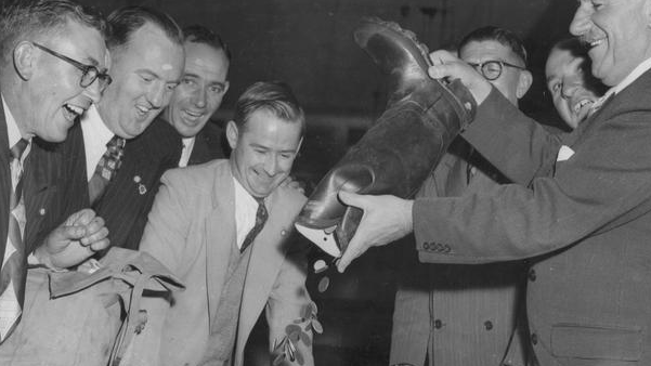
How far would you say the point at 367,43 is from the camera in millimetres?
2079

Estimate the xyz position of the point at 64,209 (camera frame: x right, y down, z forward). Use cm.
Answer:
(-80, 8, 240)

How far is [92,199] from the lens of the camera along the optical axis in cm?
255

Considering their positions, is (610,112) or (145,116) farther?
(145,116)

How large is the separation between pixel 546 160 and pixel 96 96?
1.33 m

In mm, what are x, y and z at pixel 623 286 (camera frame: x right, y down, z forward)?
(654, 227, 1707)

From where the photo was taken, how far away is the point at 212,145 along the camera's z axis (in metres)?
3.59

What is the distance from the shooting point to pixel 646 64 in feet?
6.09

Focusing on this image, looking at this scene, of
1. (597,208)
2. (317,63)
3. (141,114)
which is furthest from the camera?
(317,63)

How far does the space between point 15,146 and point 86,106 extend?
0.25 meters

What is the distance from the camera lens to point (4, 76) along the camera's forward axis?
2.15 metres

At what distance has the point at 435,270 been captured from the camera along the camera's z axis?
2571 millimetres

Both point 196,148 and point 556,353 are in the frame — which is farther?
point 196,148

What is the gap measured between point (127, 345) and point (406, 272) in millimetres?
995

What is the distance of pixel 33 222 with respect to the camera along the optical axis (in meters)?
2.27

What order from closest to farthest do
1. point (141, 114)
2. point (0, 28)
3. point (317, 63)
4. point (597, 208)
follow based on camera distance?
point (597, 208) → point (0, 28) → point (141, 114) → point (317, 63)

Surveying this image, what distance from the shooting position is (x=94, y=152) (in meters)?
2.69

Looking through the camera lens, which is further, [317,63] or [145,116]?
[317,63]

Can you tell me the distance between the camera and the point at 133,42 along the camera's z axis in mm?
2767

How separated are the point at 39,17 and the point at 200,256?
2.89ft

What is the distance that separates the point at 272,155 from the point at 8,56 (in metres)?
0.94

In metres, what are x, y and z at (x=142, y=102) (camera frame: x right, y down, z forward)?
(-0.65, -0.28, 2.75)

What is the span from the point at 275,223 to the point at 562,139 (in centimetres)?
103
